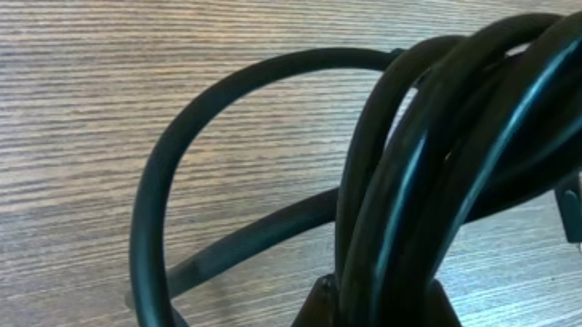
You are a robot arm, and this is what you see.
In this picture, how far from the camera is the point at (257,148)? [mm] Estimated at 235 millimeters.
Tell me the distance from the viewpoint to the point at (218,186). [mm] Close to 232 millimeters.
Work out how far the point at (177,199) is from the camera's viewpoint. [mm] Maybe 226 millimeters.
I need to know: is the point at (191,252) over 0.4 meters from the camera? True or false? false
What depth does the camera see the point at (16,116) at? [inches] Its depth is about 8.0 inches.
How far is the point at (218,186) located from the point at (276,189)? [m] The distance is about 0.026 meters.
